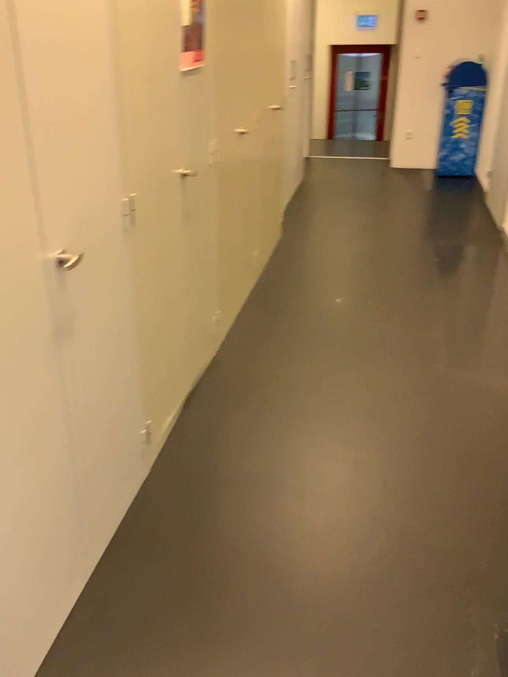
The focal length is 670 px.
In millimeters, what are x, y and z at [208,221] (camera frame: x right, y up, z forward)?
(-200, 515, 2956)

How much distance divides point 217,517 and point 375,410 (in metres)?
0.91

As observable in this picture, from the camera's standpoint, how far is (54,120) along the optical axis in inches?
59.3

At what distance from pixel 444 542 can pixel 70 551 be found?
113 centimetres

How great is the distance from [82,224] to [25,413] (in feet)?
1.65

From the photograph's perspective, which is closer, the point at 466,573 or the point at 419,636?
the point at 419,636

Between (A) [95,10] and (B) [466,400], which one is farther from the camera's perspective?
(B) [466,400]

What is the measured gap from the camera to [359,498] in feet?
7.47

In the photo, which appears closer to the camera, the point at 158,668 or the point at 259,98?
the point at 158,668

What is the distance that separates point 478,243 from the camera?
196 inches

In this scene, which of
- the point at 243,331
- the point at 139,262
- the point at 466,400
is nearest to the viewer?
the point at 139,262

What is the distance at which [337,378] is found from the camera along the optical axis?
3.02 m

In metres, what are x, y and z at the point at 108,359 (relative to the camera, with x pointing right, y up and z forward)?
(-0.42, -0.06, 1.95)

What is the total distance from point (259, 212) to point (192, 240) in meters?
1.51

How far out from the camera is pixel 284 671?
167 centimetres

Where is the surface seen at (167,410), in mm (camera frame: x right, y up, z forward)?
(-339, -281, 2628)

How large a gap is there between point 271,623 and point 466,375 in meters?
1.68

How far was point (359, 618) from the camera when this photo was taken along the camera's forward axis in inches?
71.5

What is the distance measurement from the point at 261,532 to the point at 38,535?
76 cm

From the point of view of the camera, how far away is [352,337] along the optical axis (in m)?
3.42

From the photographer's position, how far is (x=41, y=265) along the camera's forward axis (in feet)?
4.94

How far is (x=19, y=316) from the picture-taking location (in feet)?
4.70

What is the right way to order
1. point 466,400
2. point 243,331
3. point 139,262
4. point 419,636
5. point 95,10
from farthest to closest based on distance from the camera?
point 243,331 > point 466,400 > point 139,262 > point 419,636 > point 95,10
